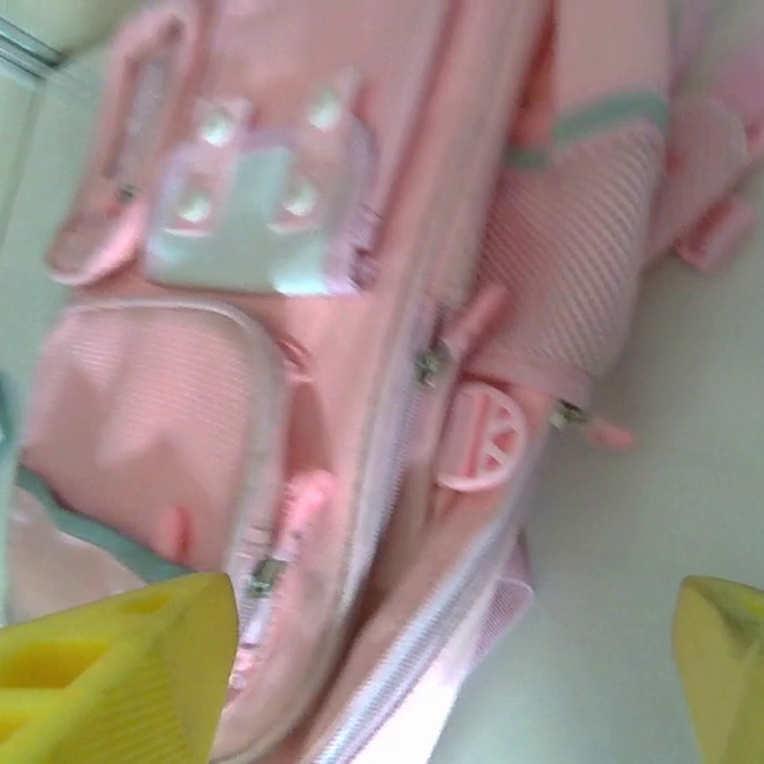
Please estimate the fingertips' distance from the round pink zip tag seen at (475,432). The straight-line distance between the gripper tips and the round pink zip tag seen at (475,432) is 10.1 centimeters.
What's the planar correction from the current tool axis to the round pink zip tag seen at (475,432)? To center the round pink zip tag seen at (475,432) on the tool axis, the gripper moves 0.6 centimeters to the right and 2.8 centimeters down.
